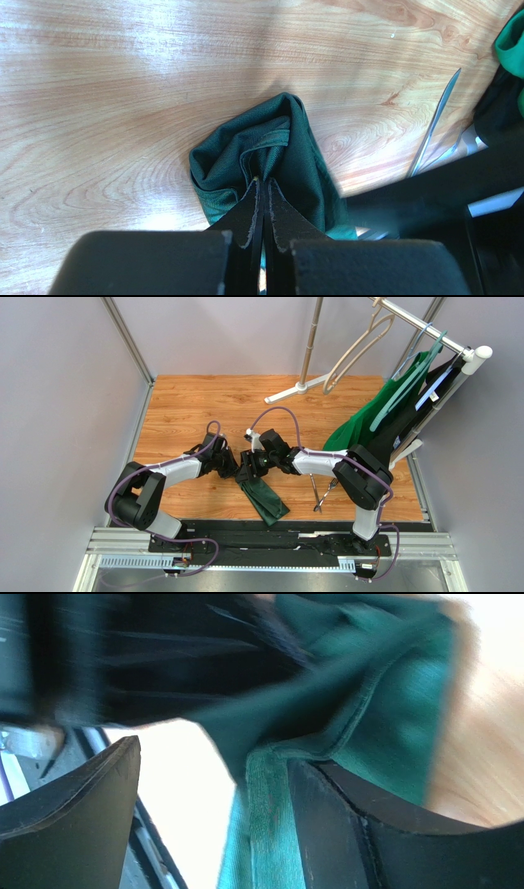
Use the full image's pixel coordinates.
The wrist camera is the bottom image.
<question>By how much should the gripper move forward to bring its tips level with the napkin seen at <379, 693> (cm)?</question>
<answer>~1.3 centimeters</answer>
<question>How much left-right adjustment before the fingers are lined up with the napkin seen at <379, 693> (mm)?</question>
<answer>Right: 62 millimeters</answer>
